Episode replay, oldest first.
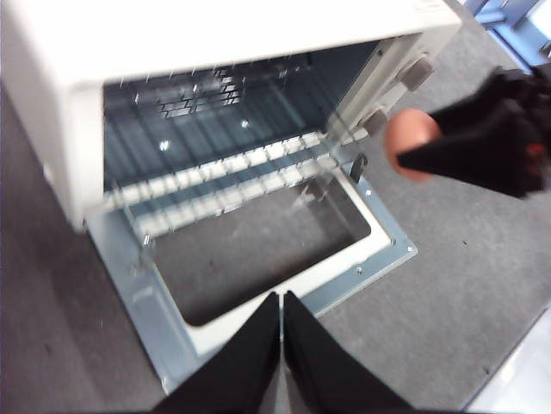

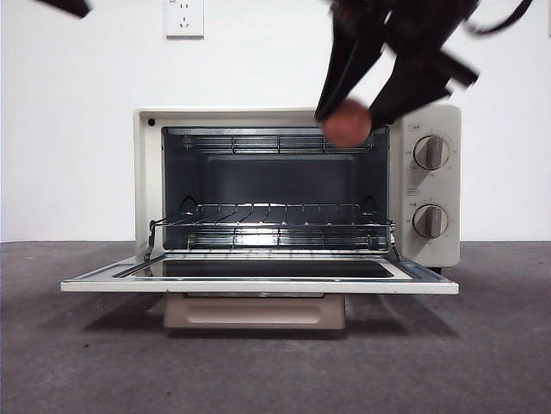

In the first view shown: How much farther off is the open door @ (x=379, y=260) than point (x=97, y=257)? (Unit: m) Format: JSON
{"result_m": 0.06}
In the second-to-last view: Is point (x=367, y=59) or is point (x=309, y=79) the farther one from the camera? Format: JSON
{"result": "point (x=309, y=79)"}
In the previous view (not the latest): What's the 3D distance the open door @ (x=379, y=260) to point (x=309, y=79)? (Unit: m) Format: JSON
{"result_m": 0.23}
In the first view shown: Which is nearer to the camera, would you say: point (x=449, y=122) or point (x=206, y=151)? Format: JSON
{"result": "point (x=449, y=122)"}
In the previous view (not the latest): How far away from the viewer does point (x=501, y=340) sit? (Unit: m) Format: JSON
{"result_m": 0.47}
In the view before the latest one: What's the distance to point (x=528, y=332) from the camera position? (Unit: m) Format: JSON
{"result_m": 0.49}
